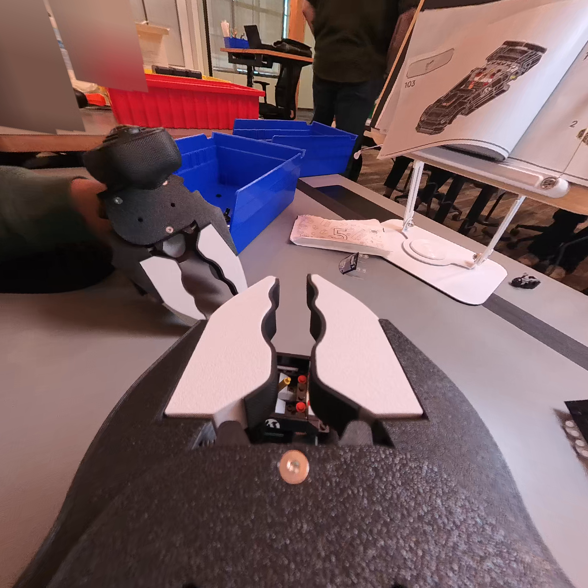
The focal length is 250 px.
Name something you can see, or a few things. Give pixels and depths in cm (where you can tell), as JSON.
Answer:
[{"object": "paper bag", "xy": [337, 235]}, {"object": "blue bin", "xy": [264, 197], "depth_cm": 37.9}, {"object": "white booklet stand", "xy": [445, 264], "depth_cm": 40.3}, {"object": "red bin", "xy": [190, 101], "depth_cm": 67.2}, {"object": "person", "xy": [343, 63], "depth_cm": 125.2}, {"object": "car", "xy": [292, 400], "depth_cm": 20.8}]

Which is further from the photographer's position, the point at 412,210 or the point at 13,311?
the point at 412,210

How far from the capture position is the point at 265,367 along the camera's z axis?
0.08 m

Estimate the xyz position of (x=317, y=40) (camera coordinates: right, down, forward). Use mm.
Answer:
(127, -1356, 1322)

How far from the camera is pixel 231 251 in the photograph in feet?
0.84

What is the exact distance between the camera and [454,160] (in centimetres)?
30.4

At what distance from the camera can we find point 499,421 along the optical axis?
0.726 ft

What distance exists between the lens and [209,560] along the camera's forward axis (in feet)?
0.13

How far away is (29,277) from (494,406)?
0.50 meters

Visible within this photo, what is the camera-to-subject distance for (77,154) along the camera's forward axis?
588 mm

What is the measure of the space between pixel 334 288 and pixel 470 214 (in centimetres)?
207.1

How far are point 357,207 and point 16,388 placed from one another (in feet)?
1.94

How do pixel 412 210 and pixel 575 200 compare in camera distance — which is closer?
pixel 575 200

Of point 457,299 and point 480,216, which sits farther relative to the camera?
point 480,216

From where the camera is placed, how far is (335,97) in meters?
1.41

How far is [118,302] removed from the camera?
0.913 feet

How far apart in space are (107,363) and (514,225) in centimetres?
331.4

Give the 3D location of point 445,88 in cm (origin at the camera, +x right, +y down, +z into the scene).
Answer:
(17.3, -23.5, 28.2)
